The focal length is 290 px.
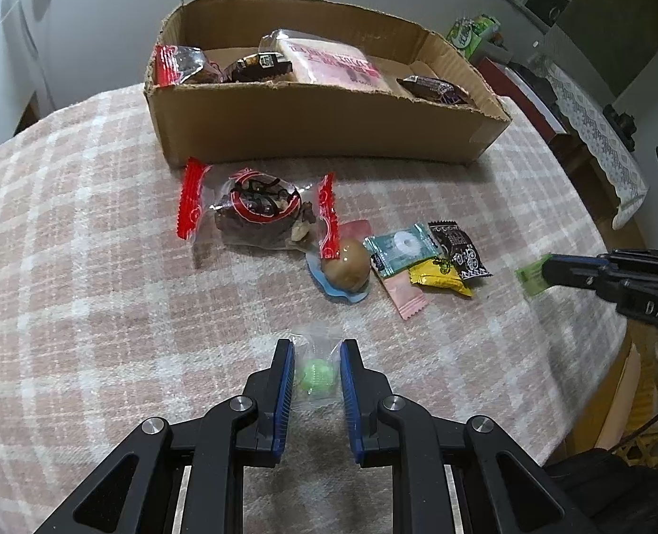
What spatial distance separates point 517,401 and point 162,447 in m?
0.210

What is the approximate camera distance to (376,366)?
0.144m

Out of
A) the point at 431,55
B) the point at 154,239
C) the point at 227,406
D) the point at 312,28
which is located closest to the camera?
the point at 227,406

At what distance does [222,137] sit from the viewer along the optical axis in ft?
0.475

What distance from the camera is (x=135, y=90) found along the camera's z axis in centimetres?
17.6

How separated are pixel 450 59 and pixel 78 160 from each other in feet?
1.123

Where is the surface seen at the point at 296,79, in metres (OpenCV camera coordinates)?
(-0.020, -0.124, 0.162)

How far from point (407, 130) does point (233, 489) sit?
0.201 metres

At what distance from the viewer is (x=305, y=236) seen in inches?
5.74

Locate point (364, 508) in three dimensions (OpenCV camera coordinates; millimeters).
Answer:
(20, 125, 112)

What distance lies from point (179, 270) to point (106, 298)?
1.79 inches

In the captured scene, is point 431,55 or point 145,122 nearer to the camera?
point 145,122

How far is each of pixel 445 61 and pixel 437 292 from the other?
0.243 meters

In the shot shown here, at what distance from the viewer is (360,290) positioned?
0.158 meters

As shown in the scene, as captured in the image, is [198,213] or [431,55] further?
[431,55]

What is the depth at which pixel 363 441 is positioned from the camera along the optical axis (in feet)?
0.221

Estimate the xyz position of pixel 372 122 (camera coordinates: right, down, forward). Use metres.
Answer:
(0.027, -0.087, 0.159)

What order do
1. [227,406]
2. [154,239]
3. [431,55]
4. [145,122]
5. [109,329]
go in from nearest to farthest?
[227,406] → [109,329] → [154,239] → [145,122] → [431,55]

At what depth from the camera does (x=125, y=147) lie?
155 mm

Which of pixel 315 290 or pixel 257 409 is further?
pixel 315 290

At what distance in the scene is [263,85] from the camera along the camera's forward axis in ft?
0.379

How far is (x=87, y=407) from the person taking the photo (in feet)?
0.314

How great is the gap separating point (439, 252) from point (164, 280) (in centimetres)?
16.3
